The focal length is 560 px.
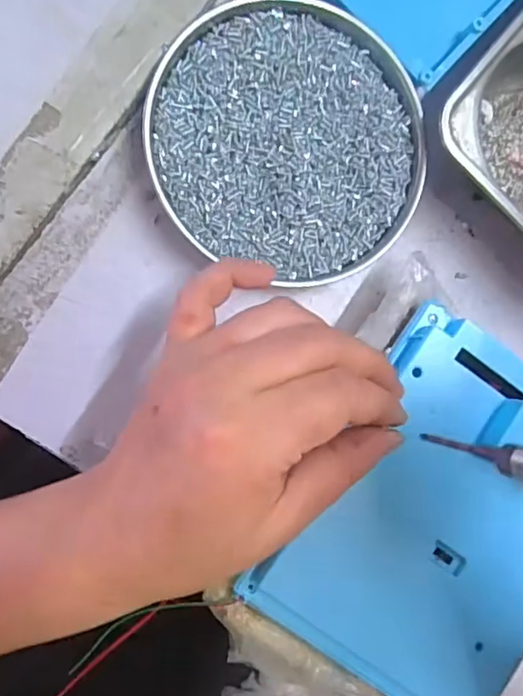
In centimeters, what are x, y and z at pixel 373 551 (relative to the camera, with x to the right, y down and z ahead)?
(5.0, 9.2, 25.3)

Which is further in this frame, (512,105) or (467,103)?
(512,105)

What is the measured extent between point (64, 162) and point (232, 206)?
0.08m

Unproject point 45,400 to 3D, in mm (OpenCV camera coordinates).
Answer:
(-105, 25, 275)

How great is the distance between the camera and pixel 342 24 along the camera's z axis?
0.28 meters

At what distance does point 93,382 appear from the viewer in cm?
27.9

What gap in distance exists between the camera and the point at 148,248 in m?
0.28

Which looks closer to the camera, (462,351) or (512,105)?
(462,351)

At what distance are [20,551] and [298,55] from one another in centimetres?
25.3

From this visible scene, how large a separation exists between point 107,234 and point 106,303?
34mm

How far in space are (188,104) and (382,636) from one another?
0.26m

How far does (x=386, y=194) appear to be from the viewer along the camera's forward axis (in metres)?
0.29

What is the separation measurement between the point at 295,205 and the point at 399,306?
0.237 ft

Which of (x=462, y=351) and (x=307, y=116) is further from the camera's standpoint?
(x=307, y=116)

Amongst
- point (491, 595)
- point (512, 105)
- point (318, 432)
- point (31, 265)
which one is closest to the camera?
point (318, 432)

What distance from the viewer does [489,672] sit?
0.25 m

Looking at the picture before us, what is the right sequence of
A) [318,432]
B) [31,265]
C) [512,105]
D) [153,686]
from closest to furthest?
[318,432] < [31,265] < [512,105] < [153,686]

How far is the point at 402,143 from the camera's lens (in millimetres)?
287

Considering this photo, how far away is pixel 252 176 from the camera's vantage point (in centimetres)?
28.1

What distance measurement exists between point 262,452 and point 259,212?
14.7 centimetres

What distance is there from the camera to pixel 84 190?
0.911ft

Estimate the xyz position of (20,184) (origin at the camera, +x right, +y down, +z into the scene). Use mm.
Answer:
(-113, -77, 266)

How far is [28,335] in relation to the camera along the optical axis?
27.4cm
